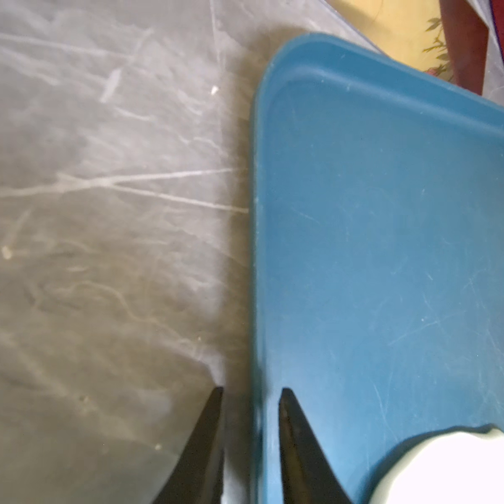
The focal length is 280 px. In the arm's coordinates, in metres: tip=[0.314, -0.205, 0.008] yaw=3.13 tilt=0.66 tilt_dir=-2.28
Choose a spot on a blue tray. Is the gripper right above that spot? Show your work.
Blue tray: pixel (409, 218)
Going straight down, the gripper lands at: (240, 394)
Error right in the picture ≈ 0.092 m
Error up in the picture ≈ 0.063 m
Picture right, in the arm's axes = (cos(yaw), sin(yaw)) = (cos(3.13), sin(3.13)) = (-1.000, 0.012)
Picture up, in the arm's axes = (-sin(yaw), cos(yaw)) = (-0.012, -1.000)
Move = error right × picture right + error up × picture up = 0.092 × (-1.000, 0.012) + 0.063 × (-0.012, -1.000) = (-0.093, -0.062) m
Goal = tip + move = (0.314, -0.205) + (-0.093, -0.062) = (0.221, -0.267) m
Distance to move = √((-0.093)² + (-0.062)²) = 0.112 m
Lined up (within 0.02 m)? 0.112 ≥ 0.02, so no
